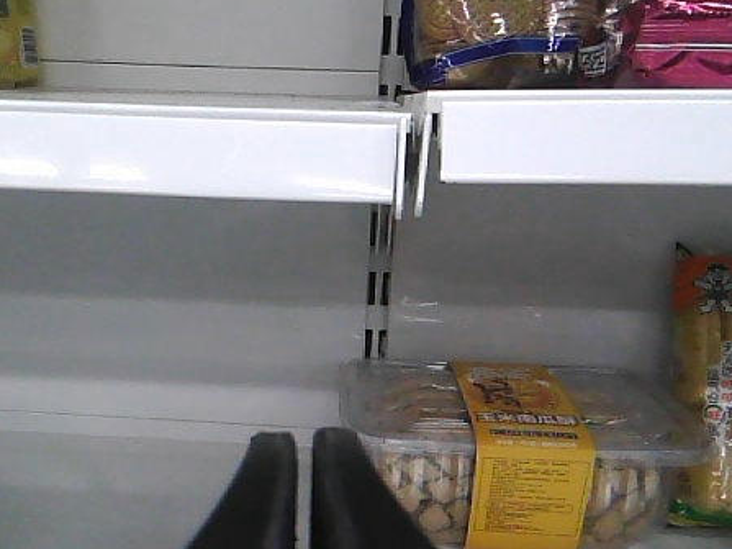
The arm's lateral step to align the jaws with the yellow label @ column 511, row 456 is 134 millimetres to the right.
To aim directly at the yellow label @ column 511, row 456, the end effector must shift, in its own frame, down.
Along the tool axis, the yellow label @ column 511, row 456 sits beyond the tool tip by 332 millimetres.
